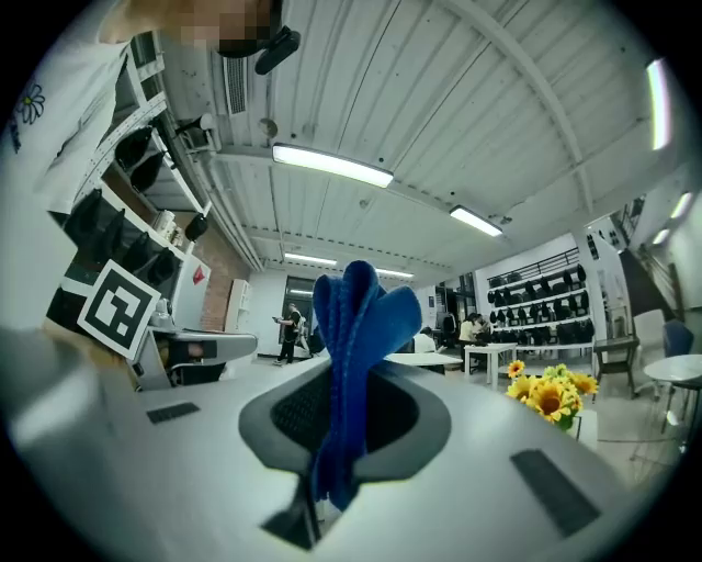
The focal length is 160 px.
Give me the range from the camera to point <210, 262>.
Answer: 91 inches
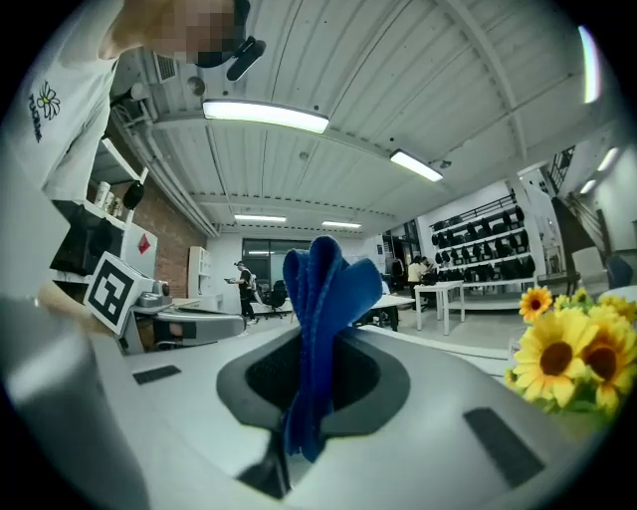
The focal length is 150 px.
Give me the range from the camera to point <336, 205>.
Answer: 147 inches
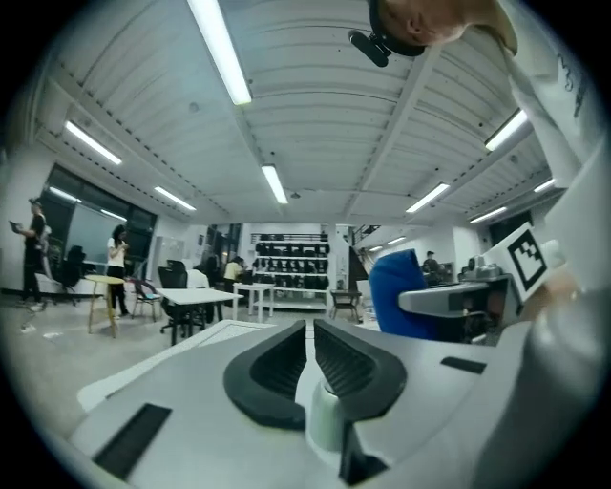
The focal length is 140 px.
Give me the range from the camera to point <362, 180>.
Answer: 102 inches
